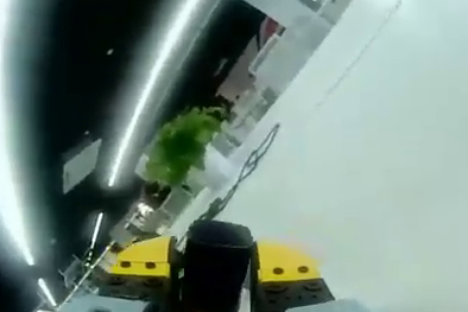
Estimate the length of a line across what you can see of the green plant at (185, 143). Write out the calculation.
Physical span ≈ 19.2 cm
Opposite edges: (158, 130), (205, 153)
Span in the image = √((205 - 158)² + (153 - 130)²) = 52 px
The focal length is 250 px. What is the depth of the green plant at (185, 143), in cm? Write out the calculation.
Depth = focal length × physical span / span in the image = 250 × 19.2 / 52 = 92.3 cm
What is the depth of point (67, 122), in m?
2.77
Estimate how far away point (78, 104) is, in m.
2.80
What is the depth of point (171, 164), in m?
0.86
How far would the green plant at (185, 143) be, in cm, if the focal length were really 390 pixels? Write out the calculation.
Depth = focal length × physical span / span in the image = 390 × 19.2 / 52 = 144.0 cm
